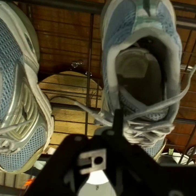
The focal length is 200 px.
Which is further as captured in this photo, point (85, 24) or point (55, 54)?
point (55, 54)

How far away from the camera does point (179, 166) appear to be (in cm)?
9.1

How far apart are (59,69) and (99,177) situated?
19.44 inches

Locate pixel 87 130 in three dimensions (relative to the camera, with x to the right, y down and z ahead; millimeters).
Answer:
(-34, 109, 676)

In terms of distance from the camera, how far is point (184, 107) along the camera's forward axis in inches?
26.50

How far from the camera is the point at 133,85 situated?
0.216 metres

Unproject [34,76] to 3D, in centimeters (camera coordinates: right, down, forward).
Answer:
(-8.2, -2.8, 27.5)

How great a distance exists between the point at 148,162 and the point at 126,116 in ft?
0.354

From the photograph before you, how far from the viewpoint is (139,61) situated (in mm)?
207

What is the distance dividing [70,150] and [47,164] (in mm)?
13

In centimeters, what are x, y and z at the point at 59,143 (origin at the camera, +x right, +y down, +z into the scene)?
(-13.1, 15.4, 70.7)

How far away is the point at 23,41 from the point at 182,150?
744 mm

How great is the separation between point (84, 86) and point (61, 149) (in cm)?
51.8

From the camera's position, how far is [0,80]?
0.717 ft

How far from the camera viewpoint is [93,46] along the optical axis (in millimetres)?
596

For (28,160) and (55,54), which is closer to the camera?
(28,160)

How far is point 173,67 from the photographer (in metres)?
0.172

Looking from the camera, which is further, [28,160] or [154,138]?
[28,160]

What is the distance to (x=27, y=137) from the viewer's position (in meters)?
0.289

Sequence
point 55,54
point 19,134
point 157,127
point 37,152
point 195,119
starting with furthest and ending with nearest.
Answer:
point 195,119
point 55,54
point 37,152
point 19,134
point 157,127

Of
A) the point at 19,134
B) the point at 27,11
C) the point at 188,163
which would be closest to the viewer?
the point at 19,134

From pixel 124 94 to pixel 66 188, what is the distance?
0.124m

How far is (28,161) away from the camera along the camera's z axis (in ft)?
1.104
